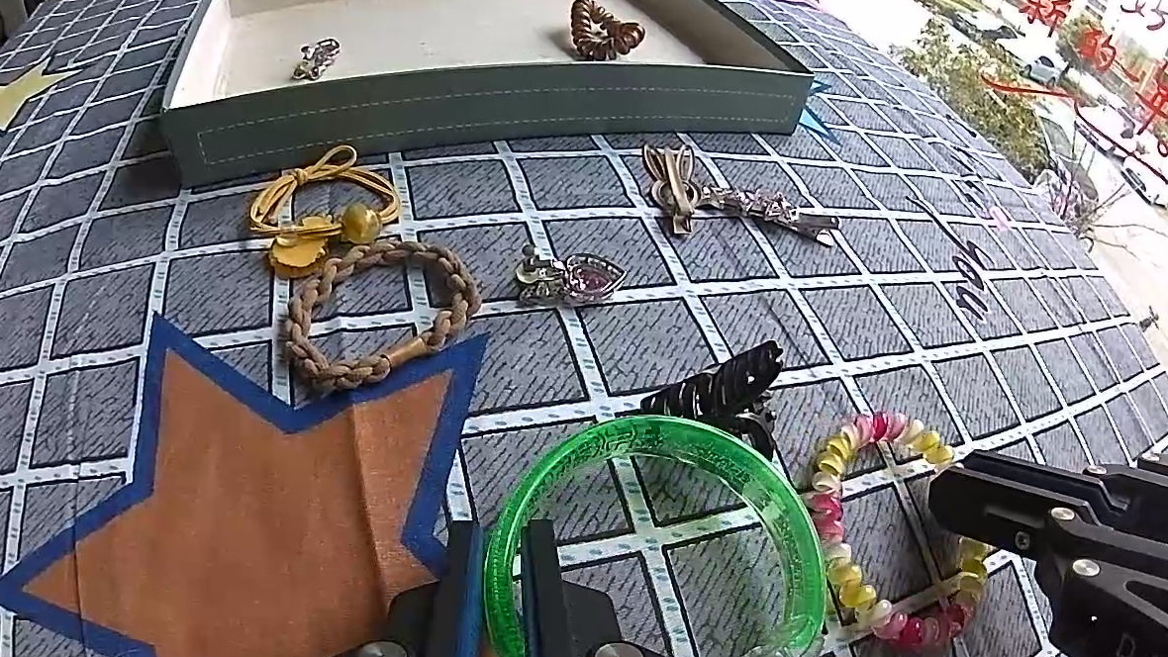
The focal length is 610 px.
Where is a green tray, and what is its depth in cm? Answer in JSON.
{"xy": [497, 116], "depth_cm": 22.7}
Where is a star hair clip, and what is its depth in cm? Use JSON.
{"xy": [734, 199], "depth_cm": 21.8}
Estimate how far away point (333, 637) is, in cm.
12.3
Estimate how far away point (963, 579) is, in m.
0.14
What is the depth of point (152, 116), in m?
0.24
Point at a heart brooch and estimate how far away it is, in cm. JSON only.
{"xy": [577, 277], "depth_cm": 18.6}
